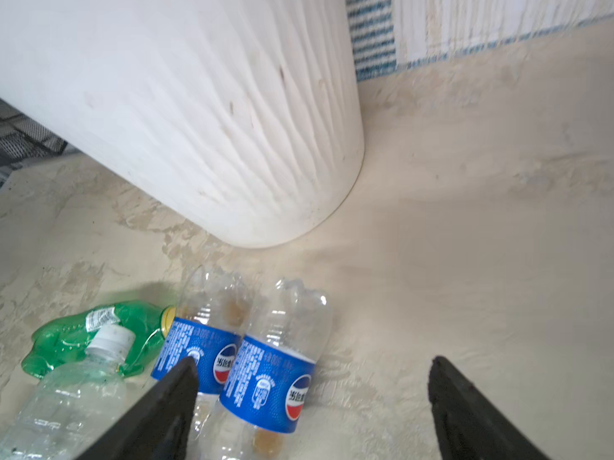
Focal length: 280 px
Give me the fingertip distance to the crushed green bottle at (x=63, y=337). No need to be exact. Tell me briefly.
31 cm from the fingertips.

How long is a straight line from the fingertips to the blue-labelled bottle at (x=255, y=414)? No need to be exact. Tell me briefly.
Looks like 11 cm.

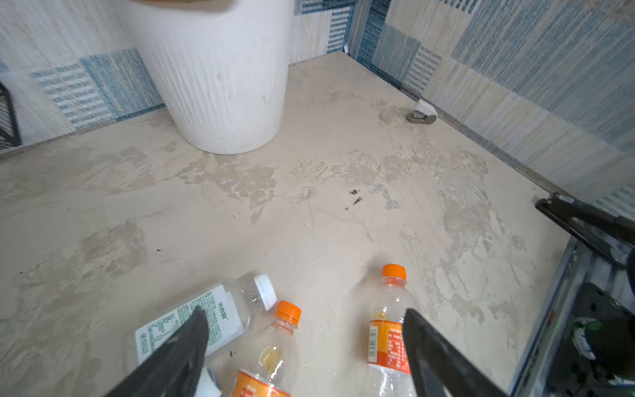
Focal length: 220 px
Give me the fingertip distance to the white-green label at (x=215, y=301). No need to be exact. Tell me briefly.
20 cm from the fingertips.

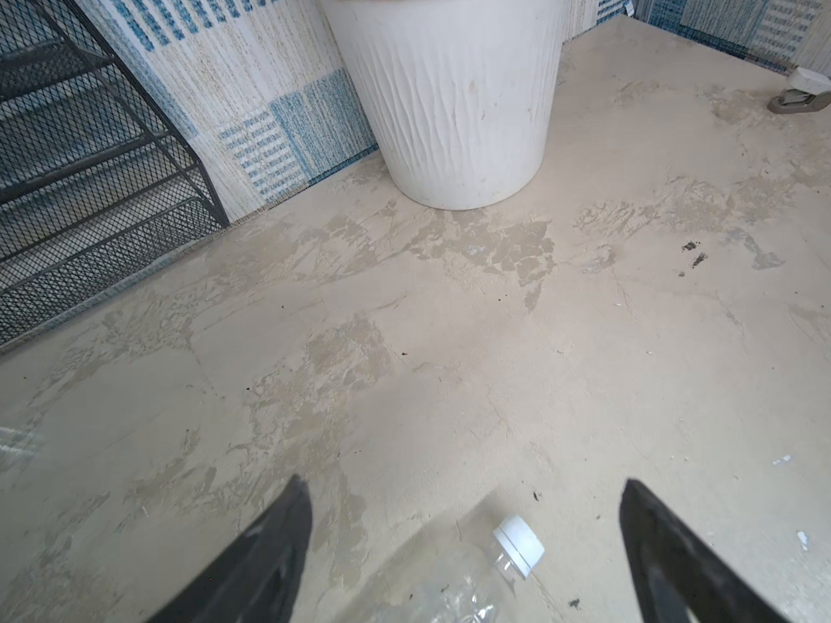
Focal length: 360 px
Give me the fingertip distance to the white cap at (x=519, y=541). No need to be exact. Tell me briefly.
18 cm from the fingertips.

